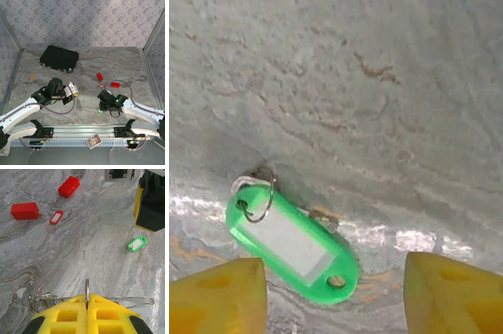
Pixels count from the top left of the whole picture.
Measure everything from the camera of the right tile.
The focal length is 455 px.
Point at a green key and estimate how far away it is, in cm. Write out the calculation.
Location: (292, 250)
Edges: (233, 189), (350, 294)
Span in pixels = sqrt((350 - 233)^2 + (294 - 189)^2) = 157 px
Physical span: about 5.0 cm
Depth = focal length * physical span / span in pixels = 455 * 5.0 / 157 = 14.5 cm
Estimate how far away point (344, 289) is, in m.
0.144
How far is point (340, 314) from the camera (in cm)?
14.8
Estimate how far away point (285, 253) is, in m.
0.145
